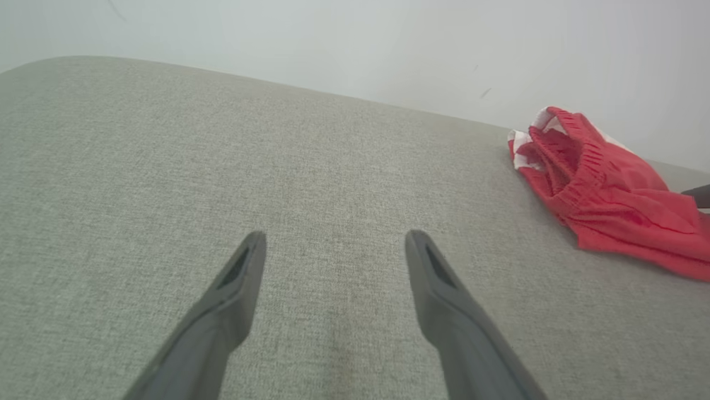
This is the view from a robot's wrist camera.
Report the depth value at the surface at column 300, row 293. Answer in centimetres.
17 centimetres, roughly.

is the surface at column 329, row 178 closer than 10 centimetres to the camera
No.

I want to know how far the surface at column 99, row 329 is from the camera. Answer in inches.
The camera is 5 inches from the surface at column 99, row 329.

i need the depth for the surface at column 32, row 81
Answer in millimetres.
Somewhere near 301 millimetres.

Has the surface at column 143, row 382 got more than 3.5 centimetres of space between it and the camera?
Yes.

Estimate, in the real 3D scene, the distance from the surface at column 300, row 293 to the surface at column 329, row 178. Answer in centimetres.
10 centimetres

